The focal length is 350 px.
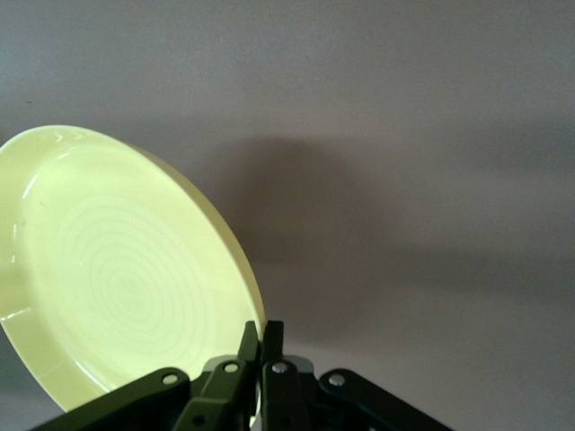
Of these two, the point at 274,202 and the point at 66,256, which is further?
the point at 274,202

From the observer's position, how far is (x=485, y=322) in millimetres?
267

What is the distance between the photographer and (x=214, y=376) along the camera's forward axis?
114 mm

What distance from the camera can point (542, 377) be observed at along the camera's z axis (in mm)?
269

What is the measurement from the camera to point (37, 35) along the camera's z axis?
0.29m

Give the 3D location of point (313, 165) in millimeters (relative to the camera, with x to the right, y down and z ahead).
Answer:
(18, -39, 262)

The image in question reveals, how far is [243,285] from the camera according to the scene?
144mm

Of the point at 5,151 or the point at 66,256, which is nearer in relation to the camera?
the point at 5,151

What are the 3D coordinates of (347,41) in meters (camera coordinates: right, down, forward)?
(0.038, -0.116, 0.229)

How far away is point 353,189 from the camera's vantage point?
260mm

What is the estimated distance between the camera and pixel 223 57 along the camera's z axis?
0.26 metres

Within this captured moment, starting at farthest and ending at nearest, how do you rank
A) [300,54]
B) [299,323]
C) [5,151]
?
[299,323]
[300,54]
[5,151]

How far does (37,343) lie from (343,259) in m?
0.21

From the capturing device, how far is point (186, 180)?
5.68 inches

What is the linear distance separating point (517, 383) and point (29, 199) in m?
0.37

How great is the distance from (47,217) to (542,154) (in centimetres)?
29.9

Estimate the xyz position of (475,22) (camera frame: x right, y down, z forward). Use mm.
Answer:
(111, -116, 206)

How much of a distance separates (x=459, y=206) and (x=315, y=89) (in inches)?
5.16

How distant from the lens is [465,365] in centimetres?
28.4

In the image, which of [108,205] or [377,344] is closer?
[108,205]

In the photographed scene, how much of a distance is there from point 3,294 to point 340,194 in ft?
0.74

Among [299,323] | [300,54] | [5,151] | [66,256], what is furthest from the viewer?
[299,323]

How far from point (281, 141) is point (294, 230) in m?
0.07
